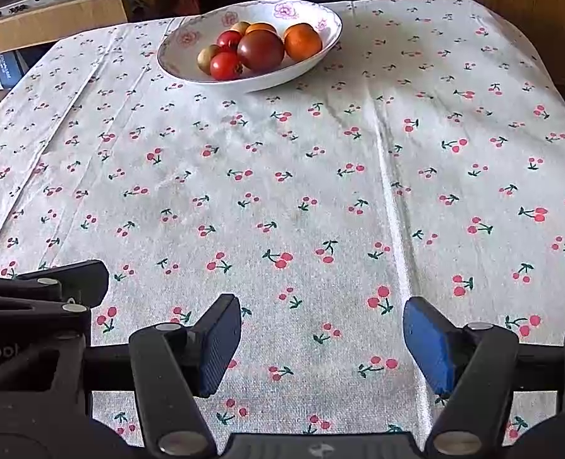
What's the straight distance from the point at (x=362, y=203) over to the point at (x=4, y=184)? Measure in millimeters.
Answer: 307 millimeters or so.
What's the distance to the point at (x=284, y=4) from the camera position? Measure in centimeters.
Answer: 47.1 centimeters from the camera.
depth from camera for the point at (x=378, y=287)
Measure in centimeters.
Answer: Maybe 25.1 centimeters.
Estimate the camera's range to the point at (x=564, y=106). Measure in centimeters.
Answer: Approximately 32.8 centimeters.
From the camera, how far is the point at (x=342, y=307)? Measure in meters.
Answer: Somewhere near 0.245 meters.
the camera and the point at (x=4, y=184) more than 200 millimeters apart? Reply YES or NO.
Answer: YES
